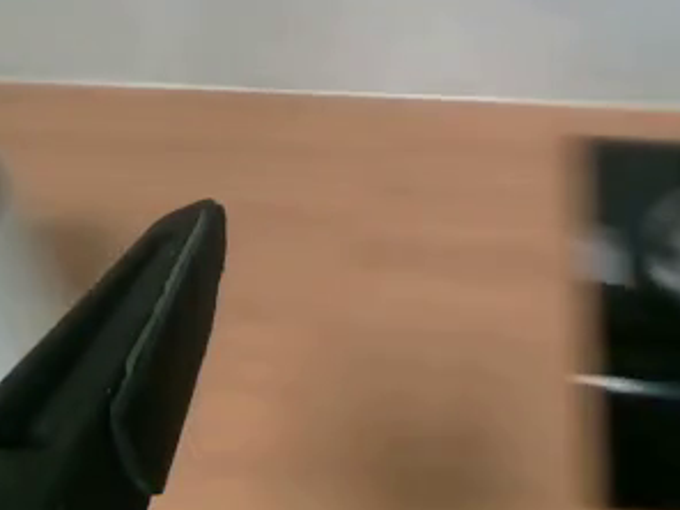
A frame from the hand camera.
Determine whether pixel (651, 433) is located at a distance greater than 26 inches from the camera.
no
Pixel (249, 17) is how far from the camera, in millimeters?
797 millimeters
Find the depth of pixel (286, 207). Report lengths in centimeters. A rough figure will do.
72 centimeters
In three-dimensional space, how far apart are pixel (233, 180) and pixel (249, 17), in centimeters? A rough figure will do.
18 centimeters
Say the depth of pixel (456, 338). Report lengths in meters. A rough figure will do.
0.59 meters
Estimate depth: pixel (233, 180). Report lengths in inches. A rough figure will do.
30 inches
